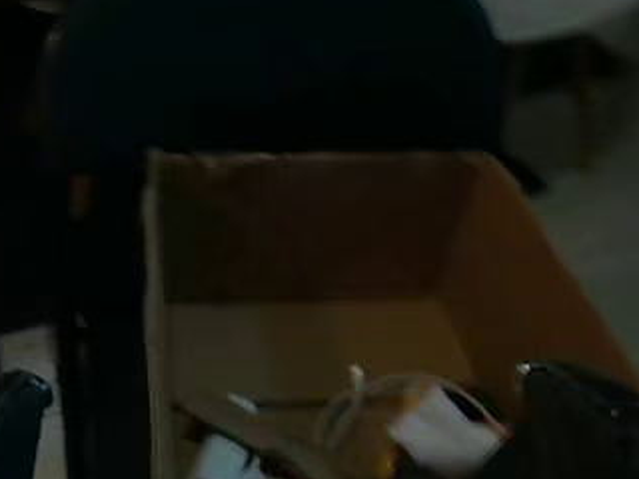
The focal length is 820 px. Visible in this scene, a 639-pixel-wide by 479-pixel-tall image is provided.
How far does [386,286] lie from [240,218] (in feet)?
0.600

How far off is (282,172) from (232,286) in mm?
141

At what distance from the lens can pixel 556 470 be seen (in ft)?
0.335

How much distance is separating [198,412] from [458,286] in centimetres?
29.7

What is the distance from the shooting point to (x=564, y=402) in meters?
0.103

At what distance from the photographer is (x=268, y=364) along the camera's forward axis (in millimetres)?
762

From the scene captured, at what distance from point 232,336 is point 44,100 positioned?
0.284m

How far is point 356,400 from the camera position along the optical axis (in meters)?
0.736

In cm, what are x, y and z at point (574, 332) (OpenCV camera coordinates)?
(18.8, 7.0, 63.8)

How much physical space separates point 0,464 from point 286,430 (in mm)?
633

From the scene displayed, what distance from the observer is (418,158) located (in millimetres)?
767

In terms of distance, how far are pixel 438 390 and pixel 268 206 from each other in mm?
226

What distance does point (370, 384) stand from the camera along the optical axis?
759 millimetres

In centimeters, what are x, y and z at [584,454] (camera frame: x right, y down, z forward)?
(3.0, 2.5, 9.7)

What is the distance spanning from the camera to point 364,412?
73.1 cm

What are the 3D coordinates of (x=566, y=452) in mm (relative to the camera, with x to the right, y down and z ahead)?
(29, 25, 100)

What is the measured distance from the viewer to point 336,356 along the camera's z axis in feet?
2.576

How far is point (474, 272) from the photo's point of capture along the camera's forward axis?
0.799m
